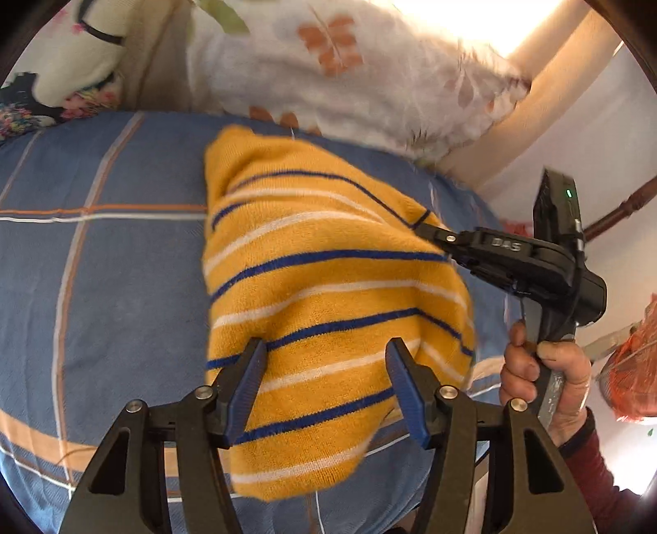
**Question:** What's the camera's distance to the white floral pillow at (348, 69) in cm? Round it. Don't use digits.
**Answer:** twenty centimetres

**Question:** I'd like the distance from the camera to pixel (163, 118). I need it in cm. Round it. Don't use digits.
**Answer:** twenty-two centimetres

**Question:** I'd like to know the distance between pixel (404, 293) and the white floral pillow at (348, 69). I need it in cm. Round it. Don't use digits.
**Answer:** twenty-four centimetres

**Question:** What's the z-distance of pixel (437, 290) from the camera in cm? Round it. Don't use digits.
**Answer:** sixteen centimetres

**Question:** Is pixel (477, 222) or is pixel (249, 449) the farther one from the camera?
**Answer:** pixel (477, 222)

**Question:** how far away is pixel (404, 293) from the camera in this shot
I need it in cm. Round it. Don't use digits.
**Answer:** sixteen centimetres

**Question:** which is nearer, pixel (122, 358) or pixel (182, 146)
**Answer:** pixel (122, 358)

